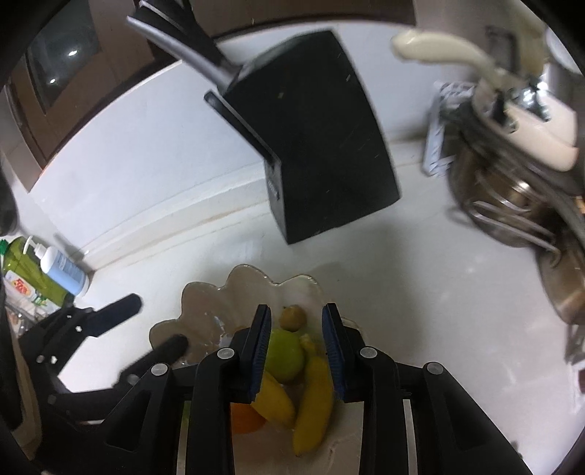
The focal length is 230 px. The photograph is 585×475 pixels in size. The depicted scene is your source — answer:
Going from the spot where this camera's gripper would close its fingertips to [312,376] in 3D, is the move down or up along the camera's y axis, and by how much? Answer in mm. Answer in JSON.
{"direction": "down", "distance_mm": 59}

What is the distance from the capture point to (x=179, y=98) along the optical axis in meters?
0.201

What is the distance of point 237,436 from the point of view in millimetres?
145

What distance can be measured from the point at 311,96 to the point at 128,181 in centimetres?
29.2

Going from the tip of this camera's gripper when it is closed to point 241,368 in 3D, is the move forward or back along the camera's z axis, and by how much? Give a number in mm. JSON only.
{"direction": "back", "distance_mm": 57}

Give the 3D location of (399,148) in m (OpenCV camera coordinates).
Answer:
(0.172, -0.171, 0.321)

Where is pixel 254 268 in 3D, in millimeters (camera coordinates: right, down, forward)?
(-36, 15, 195)

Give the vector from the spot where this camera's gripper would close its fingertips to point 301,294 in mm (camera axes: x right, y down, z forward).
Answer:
(4, 0, 54)

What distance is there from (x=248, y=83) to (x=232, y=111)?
0.085 ft

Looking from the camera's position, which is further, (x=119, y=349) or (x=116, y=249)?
(x=116, y=249)

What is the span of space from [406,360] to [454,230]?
0.184 m

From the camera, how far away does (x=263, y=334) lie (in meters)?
0.094

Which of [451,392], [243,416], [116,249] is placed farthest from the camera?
[116,249]

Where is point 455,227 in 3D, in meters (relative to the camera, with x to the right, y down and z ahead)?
(0.217, -0.032, 0.251)

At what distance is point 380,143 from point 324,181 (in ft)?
0.239

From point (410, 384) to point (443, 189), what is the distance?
0.335 m

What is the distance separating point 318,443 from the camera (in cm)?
11.8

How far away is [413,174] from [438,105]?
134 mm

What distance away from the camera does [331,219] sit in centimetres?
27.1

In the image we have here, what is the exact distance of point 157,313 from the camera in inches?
10.27

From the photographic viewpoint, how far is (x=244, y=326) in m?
0.214

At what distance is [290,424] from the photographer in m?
0.136

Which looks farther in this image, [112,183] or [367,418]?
[112,183]

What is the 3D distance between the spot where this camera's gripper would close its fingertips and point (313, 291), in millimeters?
48

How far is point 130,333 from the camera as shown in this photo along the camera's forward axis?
0.249 meters

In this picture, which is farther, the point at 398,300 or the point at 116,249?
the point at 116,249

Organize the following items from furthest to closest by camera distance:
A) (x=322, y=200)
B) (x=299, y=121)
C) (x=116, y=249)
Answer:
(x=116, y=249) → (x=322, y=200) → (x=299, y=121)
